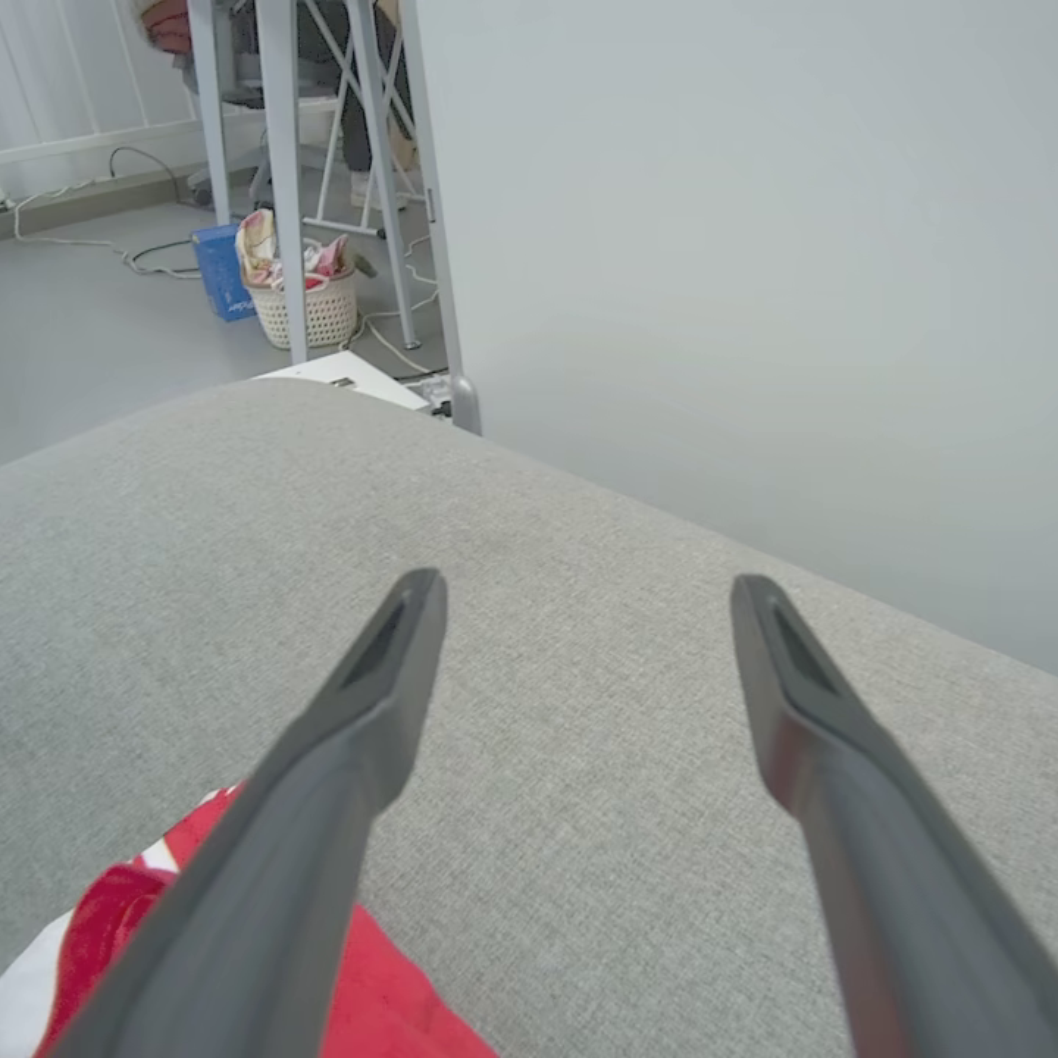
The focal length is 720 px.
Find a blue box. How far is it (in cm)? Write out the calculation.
Location: (215, 240)
Edge pixels: (213, 227), (232, 319)
Size in the image = √((232 − 213)² + (319 − 227)²) = 94 px
Physical size ≈ 22.1 cm
Distance = focal length × physical size ÷ size in the image = 720 × 22.1 ÷ 94 = 169.3 cm
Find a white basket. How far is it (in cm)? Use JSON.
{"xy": [332, 299], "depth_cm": 157.2}
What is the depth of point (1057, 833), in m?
0.270
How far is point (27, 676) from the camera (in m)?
0.352
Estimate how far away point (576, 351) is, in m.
0.732
